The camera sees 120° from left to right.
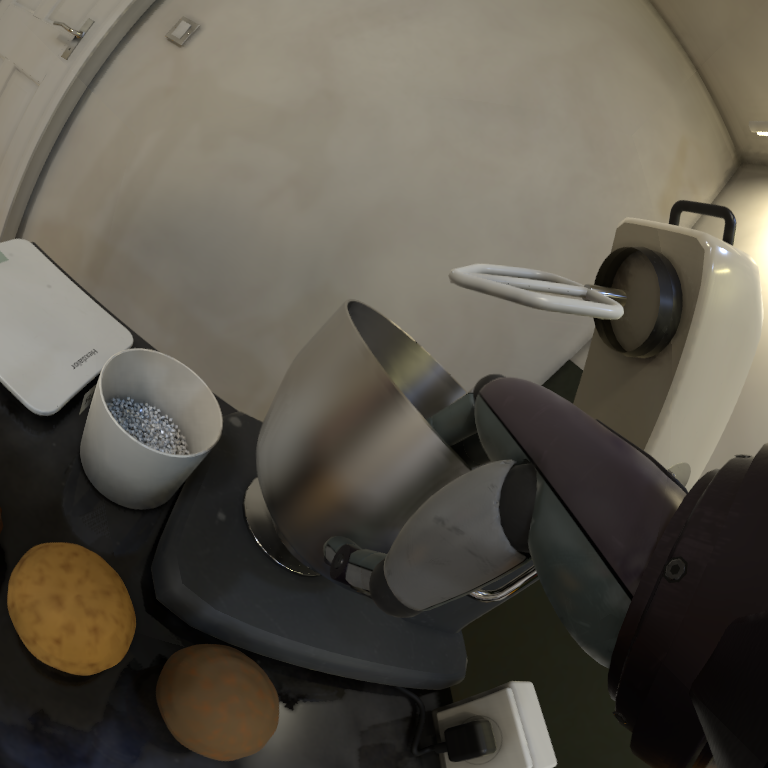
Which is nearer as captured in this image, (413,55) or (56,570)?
(56,570)

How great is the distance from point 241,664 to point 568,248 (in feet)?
4.223

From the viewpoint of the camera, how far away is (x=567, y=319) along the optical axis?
117.3cm

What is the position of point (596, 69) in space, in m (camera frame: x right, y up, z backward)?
(0.707, 1.047, -0.753)

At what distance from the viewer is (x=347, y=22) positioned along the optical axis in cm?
68.2

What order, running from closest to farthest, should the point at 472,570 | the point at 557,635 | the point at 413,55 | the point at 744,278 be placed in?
the point at 472,570
the point at 744,278
the point at 557,635
the point at 413,55

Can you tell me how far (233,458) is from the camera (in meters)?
0.317

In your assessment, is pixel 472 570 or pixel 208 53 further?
pixel 208 53

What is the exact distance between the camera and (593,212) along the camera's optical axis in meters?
0.998

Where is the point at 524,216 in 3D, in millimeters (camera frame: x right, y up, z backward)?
(436, 519, -1001)

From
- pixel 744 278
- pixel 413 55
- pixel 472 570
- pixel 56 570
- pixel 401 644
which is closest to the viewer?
pixel 472 570

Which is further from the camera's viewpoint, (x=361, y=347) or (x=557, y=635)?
(x=557, y=635)

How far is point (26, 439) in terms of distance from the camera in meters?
0.184

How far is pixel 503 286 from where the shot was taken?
0.195 meters

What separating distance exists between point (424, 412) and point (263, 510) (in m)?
0.173

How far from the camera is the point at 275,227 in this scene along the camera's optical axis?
0.964m

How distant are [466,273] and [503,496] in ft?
0.576

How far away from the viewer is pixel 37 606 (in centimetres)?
9.0

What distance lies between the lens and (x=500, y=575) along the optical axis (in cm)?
8.0

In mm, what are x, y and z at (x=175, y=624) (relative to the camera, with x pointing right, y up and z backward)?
(-147, -169, -191)

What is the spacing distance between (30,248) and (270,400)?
0.981m

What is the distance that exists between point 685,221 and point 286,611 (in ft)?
5.570

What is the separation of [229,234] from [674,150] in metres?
1.617
